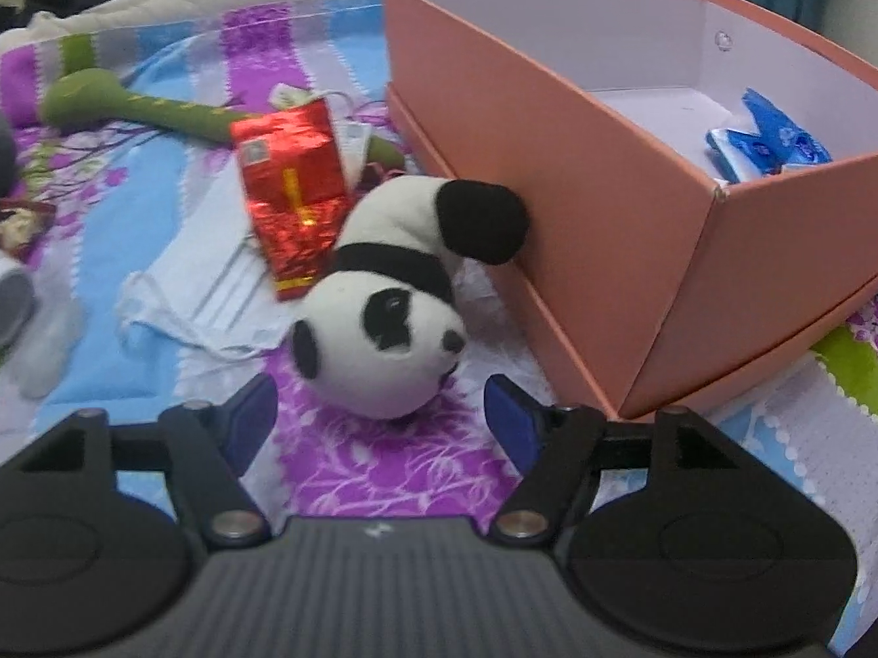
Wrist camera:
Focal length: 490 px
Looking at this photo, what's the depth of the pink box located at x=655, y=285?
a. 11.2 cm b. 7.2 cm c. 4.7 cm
a. 11.2 cm
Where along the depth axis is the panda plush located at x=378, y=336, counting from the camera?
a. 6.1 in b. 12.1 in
a. 6.1 in
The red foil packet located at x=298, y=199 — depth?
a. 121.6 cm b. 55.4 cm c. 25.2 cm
c. 25.2 cm
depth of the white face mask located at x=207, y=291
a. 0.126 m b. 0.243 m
b. 0.243 m
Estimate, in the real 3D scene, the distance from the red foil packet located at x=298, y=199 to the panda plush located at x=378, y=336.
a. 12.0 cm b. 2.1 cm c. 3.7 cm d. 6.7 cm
a. 12.0 cm
